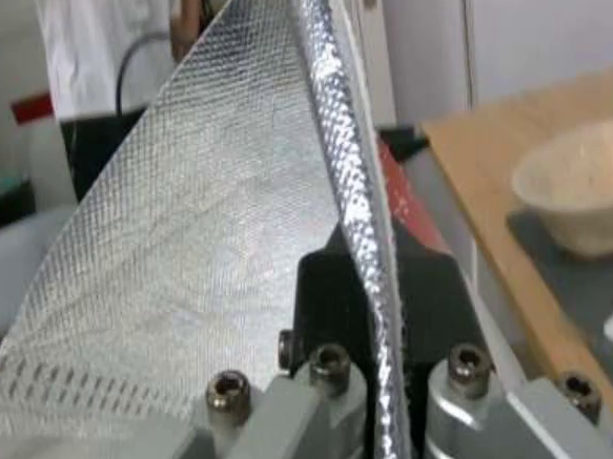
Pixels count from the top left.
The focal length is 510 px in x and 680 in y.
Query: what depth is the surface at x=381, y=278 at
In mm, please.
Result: 109 millimetres
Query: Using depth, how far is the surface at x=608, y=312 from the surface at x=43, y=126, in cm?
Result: 340.0 centimetres
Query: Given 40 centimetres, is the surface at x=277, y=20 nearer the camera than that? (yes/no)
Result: Yes
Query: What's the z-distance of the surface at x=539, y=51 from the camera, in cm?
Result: 127.4 centimetres
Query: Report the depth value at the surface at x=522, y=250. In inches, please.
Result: 22.5 inches
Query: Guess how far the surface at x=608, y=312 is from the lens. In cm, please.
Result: 46.2 centimetres
